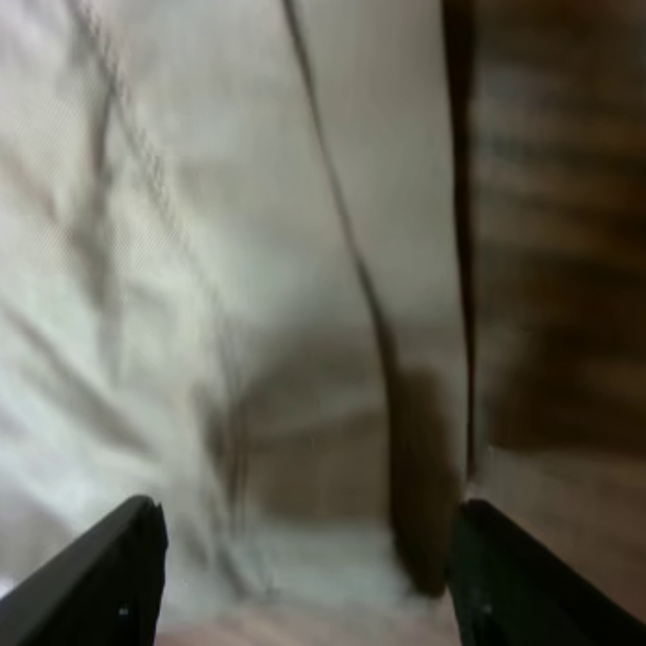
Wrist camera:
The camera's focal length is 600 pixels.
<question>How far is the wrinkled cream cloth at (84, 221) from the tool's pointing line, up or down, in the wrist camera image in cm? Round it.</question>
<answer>I'd say 4 cm up.</answer>
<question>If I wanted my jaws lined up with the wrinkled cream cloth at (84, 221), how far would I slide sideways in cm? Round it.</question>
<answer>Looks like 4 cm left.</answer>
